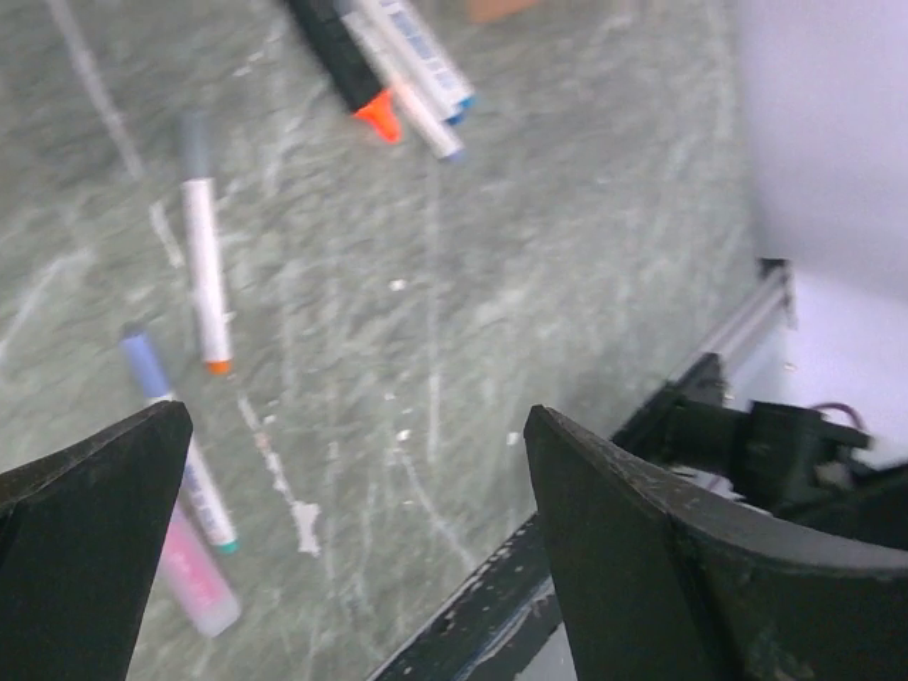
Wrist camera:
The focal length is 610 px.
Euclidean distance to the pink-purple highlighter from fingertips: 0.195 m.
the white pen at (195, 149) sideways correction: Left by 0.083 m.
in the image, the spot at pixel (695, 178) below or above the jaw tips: Above.
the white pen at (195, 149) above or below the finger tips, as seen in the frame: Above.
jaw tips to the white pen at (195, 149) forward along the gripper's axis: 0.171 m.
